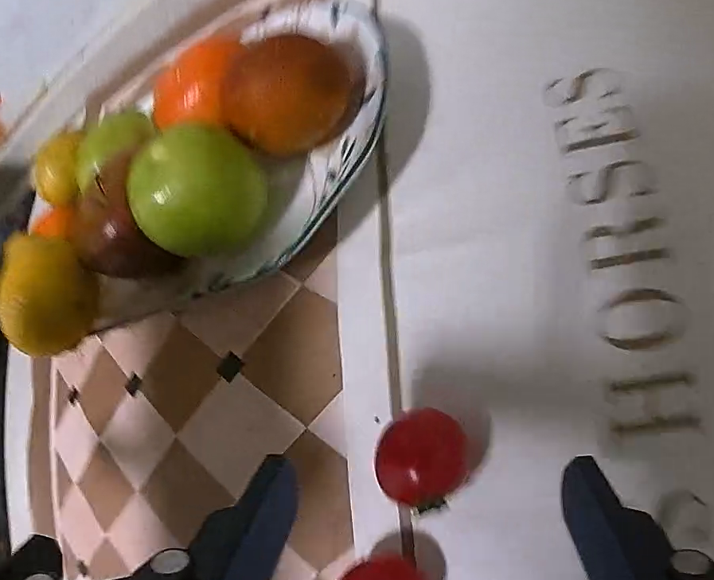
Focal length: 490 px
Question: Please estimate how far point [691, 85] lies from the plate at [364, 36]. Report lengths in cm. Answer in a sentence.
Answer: In the real scene, point [691, 85] and the plate at [364, 36] are separated by 13.8cm, point to point.

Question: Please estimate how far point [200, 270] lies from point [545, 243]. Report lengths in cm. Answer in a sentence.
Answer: In the real scene, point [200, 270] and point [545, 243] are separated by 15.6cm, point to point.

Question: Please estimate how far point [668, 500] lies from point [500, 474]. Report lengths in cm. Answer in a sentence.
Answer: In the real scene, point [668, 500] and point [500, 474] are separated by 5.6cm, point to point.

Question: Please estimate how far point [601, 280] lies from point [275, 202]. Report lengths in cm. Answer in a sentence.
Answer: In the real scene, point [601, 280] and point [275, 202] are separated by 14.1cm, point to point.

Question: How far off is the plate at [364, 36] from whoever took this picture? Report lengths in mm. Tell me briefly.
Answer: The plate at [364, 36] lies at roughly 199mm from the camera.

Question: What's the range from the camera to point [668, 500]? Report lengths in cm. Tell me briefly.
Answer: Point [668, 500] lies at roughly 11.8cm from the camera.

